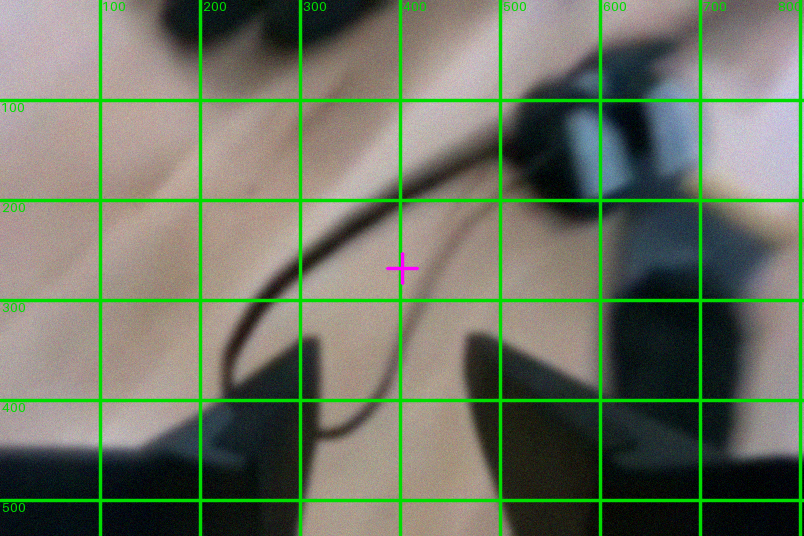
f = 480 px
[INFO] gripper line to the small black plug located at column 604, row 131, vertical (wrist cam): Up 42 mm
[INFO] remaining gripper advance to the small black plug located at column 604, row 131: 110 mm
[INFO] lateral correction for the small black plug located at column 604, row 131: Right 98 mm
